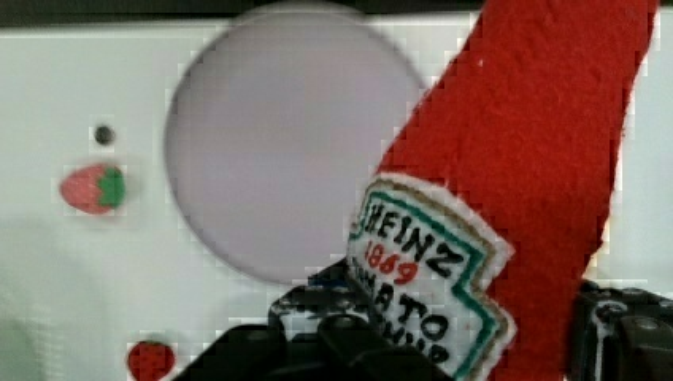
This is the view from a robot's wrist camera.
> From the camera, how far is the surface at (40, 297)?
~43.8 cm
> How far is the surface at (348, 83) from me, looking through this camera?
~43.4 cm
> distance camera the surface at (200, 53)
~43.1 cm
> Distance from the surface at (40, 297) to the surface at (96, 189)?
~11.1 cm
> How far off is the surface at (170, 272) from whoever took this picture?
~43.9 cm
> Which is closer: the surface at (630, 327), the surface at (96, 189)?
The surface at (630, 327)
